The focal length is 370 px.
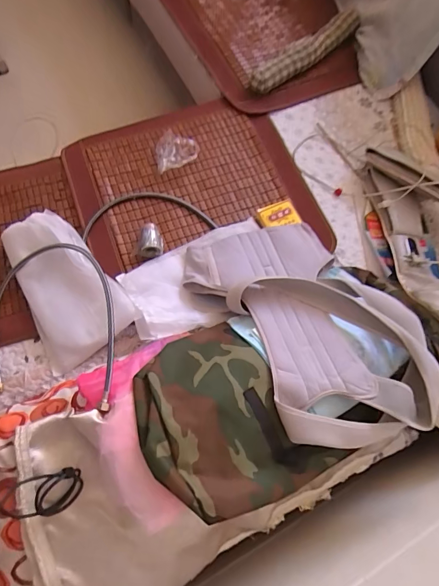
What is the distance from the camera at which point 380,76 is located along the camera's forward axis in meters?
1.105

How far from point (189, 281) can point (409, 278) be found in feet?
1.623

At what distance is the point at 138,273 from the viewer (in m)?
0.839

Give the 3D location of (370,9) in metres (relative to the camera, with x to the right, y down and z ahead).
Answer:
(0.437, -0.824, 1.095)

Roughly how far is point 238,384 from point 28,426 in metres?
0.382

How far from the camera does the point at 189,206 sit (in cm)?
94.2

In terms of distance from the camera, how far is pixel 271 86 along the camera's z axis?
1.086 metres

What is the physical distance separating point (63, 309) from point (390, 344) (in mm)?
681

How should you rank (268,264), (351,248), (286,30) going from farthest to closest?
(286,30) → (351,248) → (268,264)

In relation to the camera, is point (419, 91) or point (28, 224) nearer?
point (28, 224)

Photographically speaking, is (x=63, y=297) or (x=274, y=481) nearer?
(x=274, y=481)

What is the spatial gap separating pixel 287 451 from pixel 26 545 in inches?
17.50

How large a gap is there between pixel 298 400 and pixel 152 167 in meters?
0.677

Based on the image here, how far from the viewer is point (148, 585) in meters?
0.624

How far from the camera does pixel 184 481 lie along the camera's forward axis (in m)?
0.568

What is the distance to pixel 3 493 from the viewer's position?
616mm

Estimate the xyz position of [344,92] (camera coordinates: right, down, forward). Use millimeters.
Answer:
(369, -594, 1115)

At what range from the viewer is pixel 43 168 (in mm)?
938

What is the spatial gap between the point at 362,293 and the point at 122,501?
59.7cm

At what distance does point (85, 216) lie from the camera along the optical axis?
35.96 inches

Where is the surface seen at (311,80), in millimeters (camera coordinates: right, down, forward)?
(273, -636, 1120)

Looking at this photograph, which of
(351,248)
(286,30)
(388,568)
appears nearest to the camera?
(388,568)
